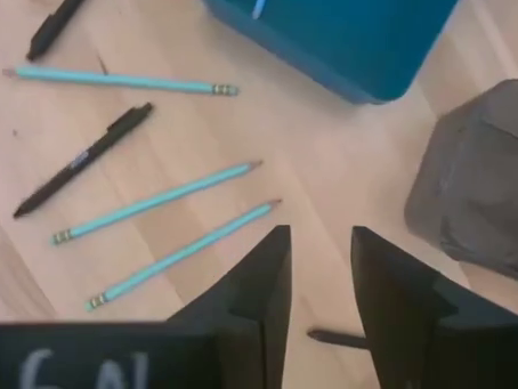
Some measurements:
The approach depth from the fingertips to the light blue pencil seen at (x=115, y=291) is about 6.6 inches.
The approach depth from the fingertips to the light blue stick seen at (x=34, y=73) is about 8.6 inches.
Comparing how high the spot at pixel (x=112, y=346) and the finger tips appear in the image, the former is lower.
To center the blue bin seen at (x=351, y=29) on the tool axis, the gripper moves 1.6 inches to the right and 2.7 inches up.
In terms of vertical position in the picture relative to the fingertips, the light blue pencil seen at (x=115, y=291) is further down.
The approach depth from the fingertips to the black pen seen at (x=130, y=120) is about 8.3 inches.
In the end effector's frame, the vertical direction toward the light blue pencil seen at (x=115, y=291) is down.
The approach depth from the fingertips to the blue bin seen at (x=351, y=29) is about 10.3 inches.
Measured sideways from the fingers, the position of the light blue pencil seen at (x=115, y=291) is 6.4 inches to the left.
